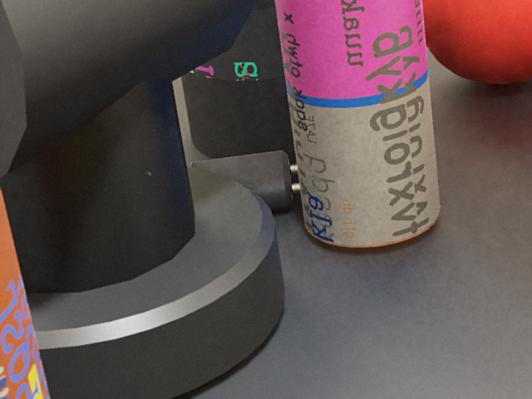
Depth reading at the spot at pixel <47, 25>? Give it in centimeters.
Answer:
Around 39.8 centimetres
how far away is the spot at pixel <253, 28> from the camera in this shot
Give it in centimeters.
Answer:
Around 59.3 centimetres
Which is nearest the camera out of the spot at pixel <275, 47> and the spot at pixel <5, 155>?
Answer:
The spot at pixel <5, 155>
